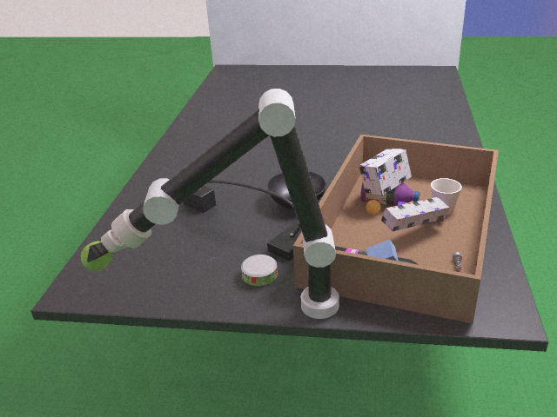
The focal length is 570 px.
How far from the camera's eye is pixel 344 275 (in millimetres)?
1258

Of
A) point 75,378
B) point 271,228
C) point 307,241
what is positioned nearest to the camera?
point 307,241

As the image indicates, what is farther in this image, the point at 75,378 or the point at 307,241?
the point at 75,378

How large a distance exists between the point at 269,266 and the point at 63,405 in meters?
1.074

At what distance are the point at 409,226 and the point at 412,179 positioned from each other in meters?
0.348

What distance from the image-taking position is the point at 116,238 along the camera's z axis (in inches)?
44.15

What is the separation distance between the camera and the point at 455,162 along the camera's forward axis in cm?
165.3

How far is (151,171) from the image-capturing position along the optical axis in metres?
1.855

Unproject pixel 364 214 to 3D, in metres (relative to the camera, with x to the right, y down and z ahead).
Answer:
(0.237, 0.016, 1.571)

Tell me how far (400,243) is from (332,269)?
270 millimetres

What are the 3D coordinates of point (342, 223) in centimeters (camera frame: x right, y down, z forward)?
(17.3, 4.1, 153.7)

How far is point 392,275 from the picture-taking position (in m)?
1.209

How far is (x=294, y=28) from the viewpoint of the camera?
2.595m

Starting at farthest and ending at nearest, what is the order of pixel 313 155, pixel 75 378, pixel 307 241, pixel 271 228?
pixel 75 378, pixel 313 155, pixel 271 228, pixel 307 241

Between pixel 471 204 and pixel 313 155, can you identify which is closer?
pixel 471 204

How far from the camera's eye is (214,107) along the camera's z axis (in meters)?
2.292

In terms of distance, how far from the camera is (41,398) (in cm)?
199.2

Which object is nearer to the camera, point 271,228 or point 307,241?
point 307,241

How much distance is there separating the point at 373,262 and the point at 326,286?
0.112 m

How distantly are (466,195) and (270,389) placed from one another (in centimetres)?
93.4

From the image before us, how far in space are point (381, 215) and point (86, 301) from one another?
0.784 meters

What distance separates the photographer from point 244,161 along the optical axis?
1.883m

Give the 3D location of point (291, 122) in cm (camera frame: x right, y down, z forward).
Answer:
(2.2, -15.0, 99.3)
